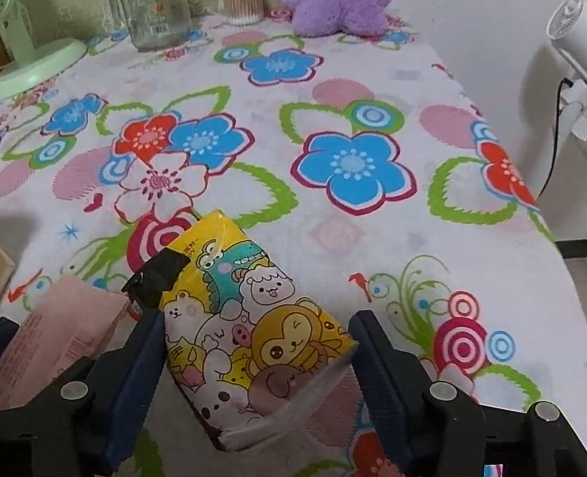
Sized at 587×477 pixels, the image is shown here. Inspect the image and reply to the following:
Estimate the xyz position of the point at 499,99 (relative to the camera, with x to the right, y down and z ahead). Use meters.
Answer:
(0.406, -0.261, 0.611)

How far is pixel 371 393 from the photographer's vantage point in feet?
0.31

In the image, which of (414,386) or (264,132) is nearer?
(414,386)

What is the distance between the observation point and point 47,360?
0.11 m

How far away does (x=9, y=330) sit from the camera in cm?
11.7

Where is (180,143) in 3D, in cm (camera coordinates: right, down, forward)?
(-8.4, -7.1, 26.7)

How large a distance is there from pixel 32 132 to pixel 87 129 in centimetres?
8.3

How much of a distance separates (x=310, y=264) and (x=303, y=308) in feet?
0.28

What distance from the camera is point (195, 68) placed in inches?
14.21

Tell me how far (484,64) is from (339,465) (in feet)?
2.21

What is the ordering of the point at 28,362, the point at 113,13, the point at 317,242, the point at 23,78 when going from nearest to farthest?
the point at 28,362
the point at 317,242
the point at 23,78
the point at 113,13

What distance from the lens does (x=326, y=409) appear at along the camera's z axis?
143 mm

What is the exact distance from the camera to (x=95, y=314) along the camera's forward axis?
127 mm

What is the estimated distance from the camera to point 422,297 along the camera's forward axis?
0.574 feet

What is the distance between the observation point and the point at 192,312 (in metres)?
0.11

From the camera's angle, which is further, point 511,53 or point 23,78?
point 511,53

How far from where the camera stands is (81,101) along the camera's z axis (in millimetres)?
340

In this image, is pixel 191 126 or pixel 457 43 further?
pixel 457 43

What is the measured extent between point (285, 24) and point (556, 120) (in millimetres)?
445

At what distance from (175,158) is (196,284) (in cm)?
16.7

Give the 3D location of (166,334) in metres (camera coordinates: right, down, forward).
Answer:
(-0.040, 0.031, 0.111)

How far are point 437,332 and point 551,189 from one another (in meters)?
0.90

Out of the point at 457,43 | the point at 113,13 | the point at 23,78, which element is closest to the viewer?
the point at 23,78
